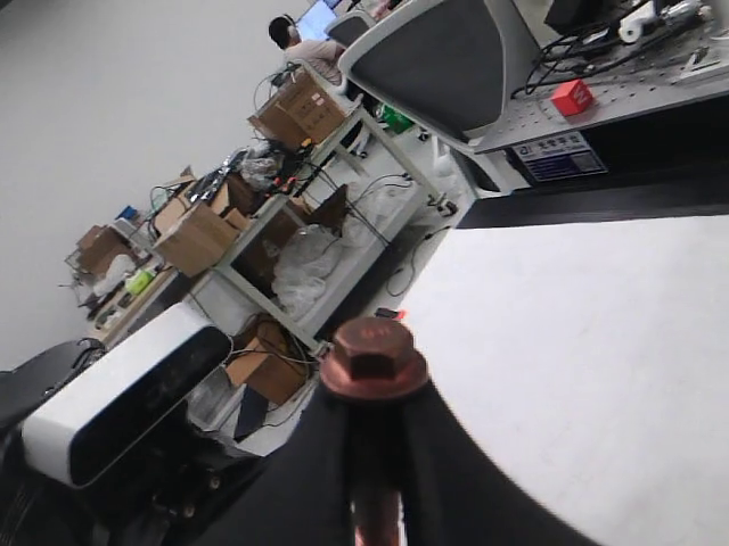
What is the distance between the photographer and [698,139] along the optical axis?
1.948 ft

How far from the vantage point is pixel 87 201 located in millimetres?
3453

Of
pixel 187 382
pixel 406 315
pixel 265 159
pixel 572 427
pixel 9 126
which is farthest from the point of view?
pixel 9 126

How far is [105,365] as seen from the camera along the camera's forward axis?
20.3cm

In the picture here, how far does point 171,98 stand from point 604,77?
3.33 meters

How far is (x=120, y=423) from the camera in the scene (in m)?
0.20

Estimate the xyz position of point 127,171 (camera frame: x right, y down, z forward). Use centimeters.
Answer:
(-151.8, -48.7, 352.1)

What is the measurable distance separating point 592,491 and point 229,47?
12.282ft

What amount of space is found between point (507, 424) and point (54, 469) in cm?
39.7

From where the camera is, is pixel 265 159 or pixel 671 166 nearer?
pixel 671 166

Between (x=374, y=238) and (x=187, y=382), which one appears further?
(x=374, y=238)

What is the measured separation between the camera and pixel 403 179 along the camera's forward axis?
2962 millimetres

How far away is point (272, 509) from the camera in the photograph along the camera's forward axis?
7.2 cm

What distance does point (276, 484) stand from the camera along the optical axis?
7.8 cm

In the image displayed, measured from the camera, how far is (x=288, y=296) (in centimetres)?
277.6

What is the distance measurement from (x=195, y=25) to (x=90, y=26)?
0.61 m

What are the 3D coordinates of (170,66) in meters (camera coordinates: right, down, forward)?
(-1.258, -1.154, 3.555)

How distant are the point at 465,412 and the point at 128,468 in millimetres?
382

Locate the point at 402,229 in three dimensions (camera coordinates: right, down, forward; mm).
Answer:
(183, -108, 3045)

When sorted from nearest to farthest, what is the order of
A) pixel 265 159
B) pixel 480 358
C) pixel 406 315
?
pixel 480 358
pixel 406 315
pixel 265 159

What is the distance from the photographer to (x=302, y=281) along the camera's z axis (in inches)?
110.09

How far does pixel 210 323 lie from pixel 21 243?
3703 millimetres

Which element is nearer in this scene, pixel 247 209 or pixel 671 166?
pixel 671 166
